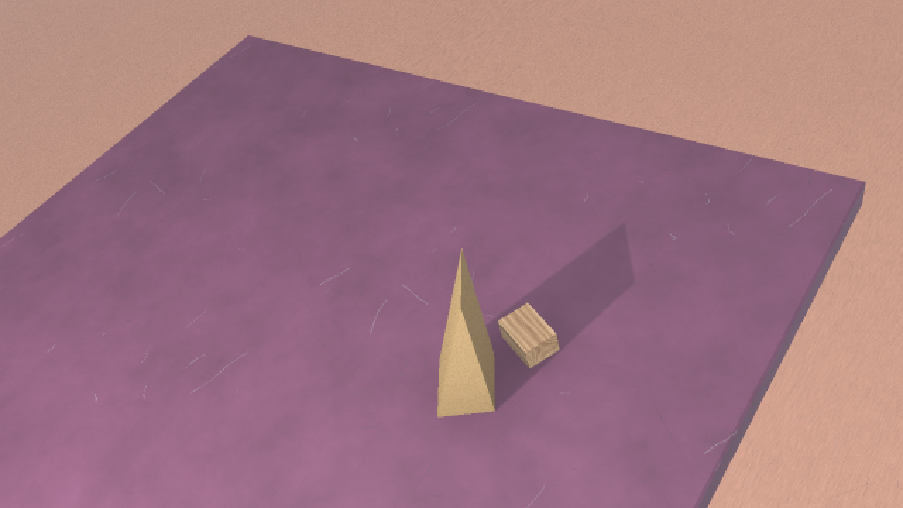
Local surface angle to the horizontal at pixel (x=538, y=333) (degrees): 1 degree
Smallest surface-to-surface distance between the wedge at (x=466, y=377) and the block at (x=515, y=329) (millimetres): 13mm
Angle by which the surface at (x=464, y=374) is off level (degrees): 90 degrees
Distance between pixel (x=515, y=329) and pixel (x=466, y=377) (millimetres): 70mm
